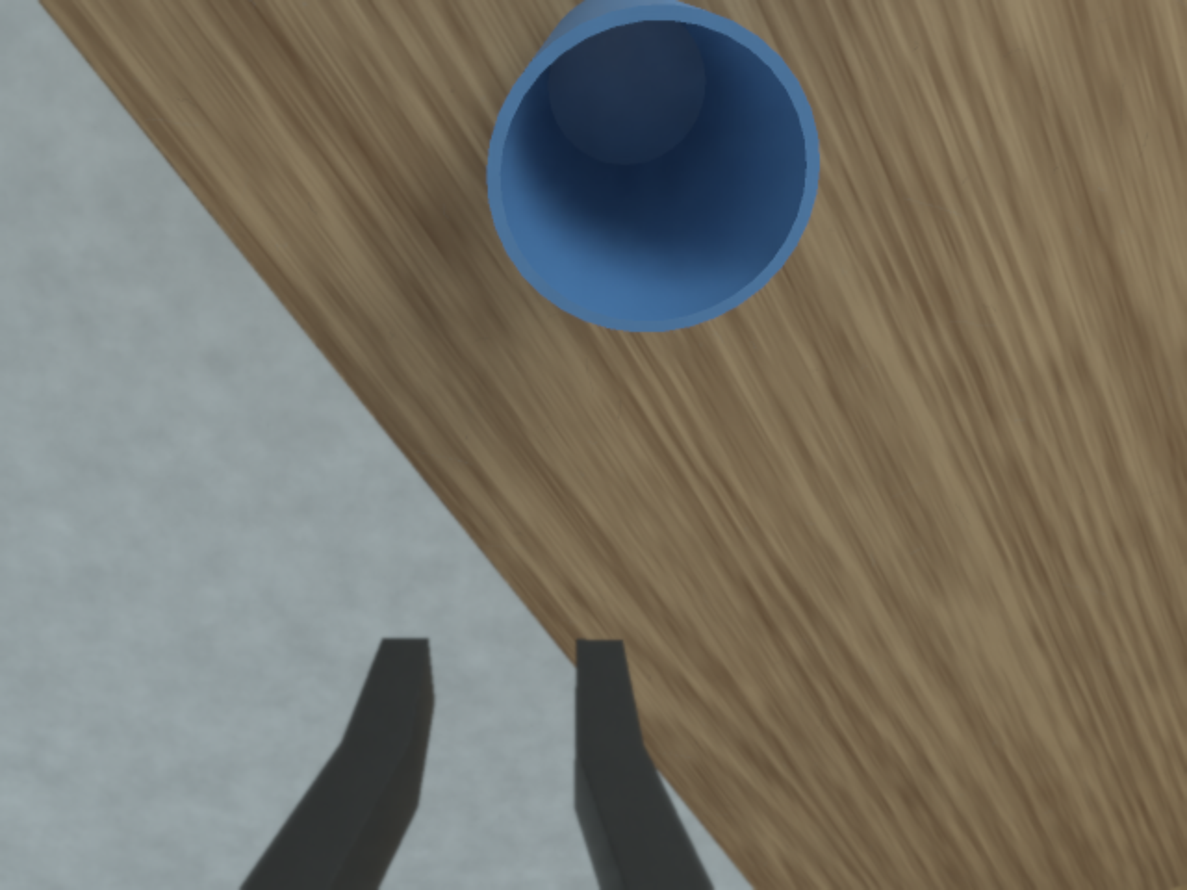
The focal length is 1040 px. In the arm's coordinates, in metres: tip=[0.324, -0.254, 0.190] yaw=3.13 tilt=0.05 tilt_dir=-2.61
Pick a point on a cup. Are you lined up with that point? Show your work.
Cup: pixel (651, 165)
Spot straight below the gripper: (524, 168)
Offset right in the picture ≈ 0.039 m
Offset up in the picture ≈ 0.003 m
Picture right, in the arm's axes = (cos(yaw), sin(yaw)) = (cos(3.13), sin(3.13)) = (-1.000, 0.012)
Picture up, in the arm's axes = (-sin(yaw), cos(yaw)) = (-0.012, -1.000)
Move = offset right × picture right + offset up × picture up = 0.039 × (-1.000, 0.012) + 0.003 × (-0.012, -1.000) = (-0.039, -0.003) m
Goal = tip + move = (0.324, -0.254) + (-0.039, -0.003) = (0.285, -0.257) m
Distance to move = √((-0.039)² + (-0.003)²) = 0.039 m
Lined up (within 0.02 m)? 0.039 ≥ 0.02, so no
